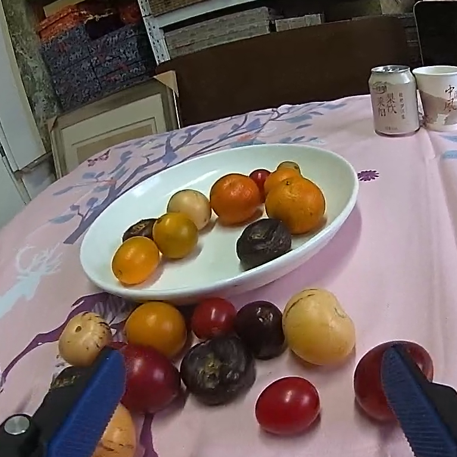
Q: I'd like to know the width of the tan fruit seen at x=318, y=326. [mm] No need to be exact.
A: 38
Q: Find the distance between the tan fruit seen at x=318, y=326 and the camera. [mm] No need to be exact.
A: 180
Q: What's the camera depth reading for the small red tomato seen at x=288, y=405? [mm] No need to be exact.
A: 157
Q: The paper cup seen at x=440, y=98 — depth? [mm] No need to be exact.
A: 409
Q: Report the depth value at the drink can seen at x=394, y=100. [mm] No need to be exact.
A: 423
